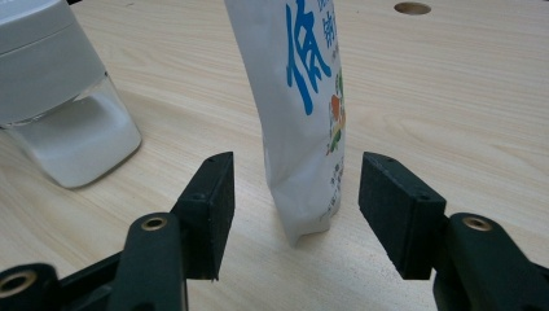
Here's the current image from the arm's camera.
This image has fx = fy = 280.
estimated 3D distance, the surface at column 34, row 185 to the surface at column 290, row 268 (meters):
0.206
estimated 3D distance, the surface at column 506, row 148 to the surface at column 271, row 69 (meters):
0.220
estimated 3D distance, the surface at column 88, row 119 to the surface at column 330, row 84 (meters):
0.164
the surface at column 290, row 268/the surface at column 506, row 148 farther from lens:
surface at column 506, row 148
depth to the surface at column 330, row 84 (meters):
0.133
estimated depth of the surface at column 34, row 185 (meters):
0.216
